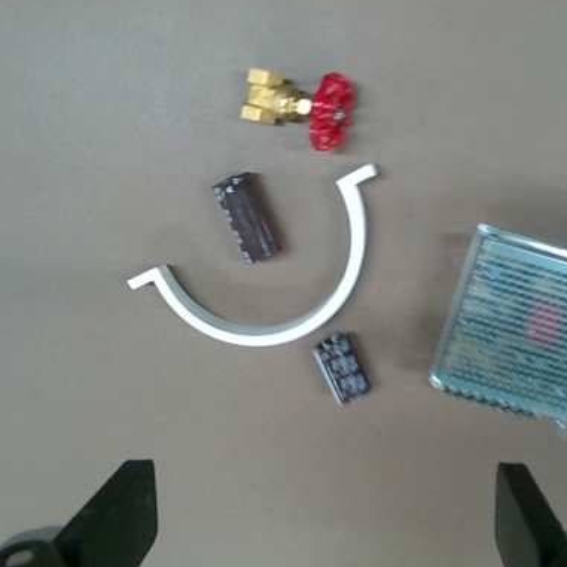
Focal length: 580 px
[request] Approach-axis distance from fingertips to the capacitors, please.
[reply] Approx. 26.6 centimetres.
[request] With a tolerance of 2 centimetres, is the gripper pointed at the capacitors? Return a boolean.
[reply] false
